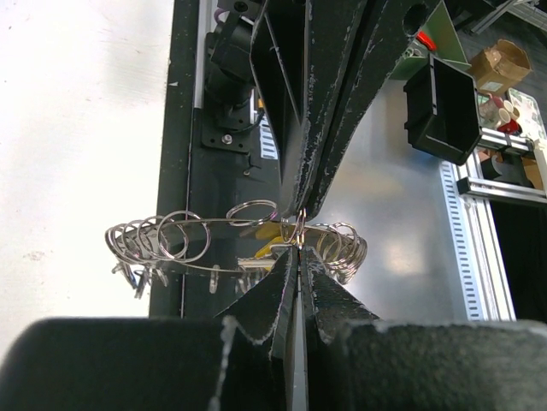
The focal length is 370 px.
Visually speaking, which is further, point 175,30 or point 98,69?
point 175,30

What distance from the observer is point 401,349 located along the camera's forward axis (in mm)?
31

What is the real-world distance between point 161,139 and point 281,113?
36.8cm

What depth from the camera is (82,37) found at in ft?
1.641

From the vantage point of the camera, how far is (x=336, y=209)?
0.564m

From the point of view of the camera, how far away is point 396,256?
577mm

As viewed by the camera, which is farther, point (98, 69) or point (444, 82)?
point (444, 82)

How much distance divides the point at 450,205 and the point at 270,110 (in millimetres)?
606

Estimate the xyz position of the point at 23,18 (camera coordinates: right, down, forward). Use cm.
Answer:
(-30.4, -22.8, 48.0)

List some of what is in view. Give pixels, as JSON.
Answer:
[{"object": "black bin", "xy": [443, 103]}, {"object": "keyring", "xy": [169, 239]}]

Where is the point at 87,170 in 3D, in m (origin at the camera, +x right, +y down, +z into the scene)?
(-0.213, -0.040, 0.446)

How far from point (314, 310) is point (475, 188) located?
2.306 ft

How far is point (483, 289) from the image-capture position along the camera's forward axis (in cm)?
62.7

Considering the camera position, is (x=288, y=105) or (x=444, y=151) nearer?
(x=288, y=105)

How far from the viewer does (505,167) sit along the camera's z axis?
0.762 meters

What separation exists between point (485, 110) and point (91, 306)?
244.6 centimetres

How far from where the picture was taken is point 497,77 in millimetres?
2163

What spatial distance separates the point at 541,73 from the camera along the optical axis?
278.5cm
